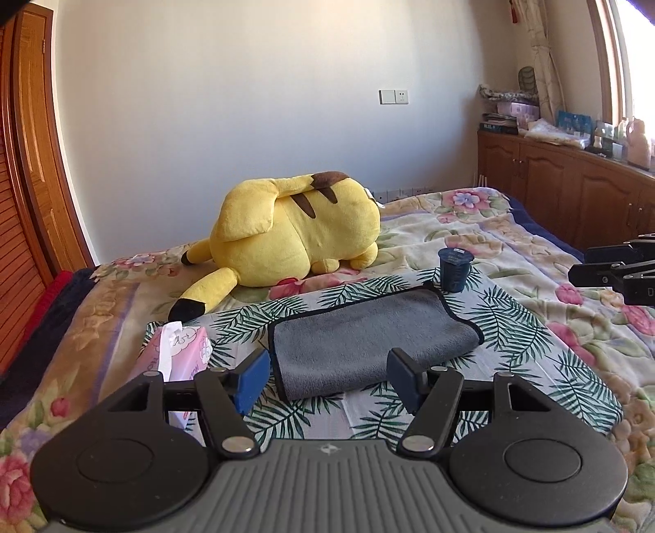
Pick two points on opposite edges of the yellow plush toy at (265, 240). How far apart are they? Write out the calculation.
True span ≈ 22.2 cm
Edge pixels: (248, 180), (278, 282)
Span in the image = sqrt((278 - 248)^2 + (282 - 180)^2) = 106 px
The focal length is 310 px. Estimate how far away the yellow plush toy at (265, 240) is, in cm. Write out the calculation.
Depth = focal length * true span / span in the image = 310 * 22.2 / 106 = 64.9 cm
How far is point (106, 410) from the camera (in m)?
0.062
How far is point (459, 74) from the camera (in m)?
1.376
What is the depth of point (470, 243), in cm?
73.1
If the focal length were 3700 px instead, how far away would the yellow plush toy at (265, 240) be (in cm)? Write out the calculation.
Depth = focal length * true span / span in the image = 3700 * 22.2 / 106 = 774.9 cm
